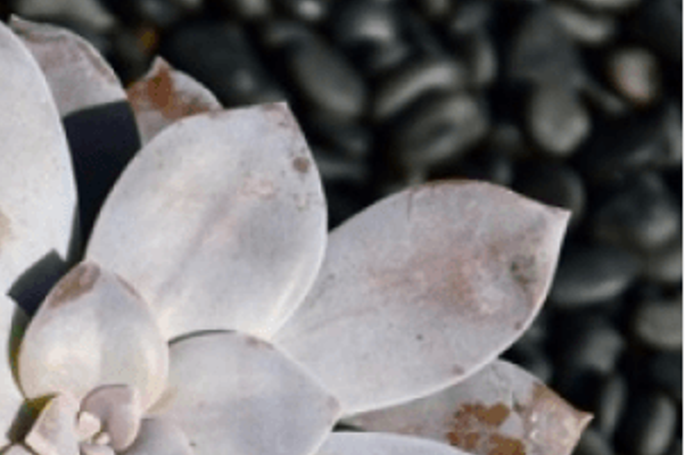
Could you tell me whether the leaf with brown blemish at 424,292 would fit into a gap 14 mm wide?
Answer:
nope
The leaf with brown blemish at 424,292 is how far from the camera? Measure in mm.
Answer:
about 377 mm
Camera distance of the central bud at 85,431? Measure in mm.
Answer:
about 368 mm
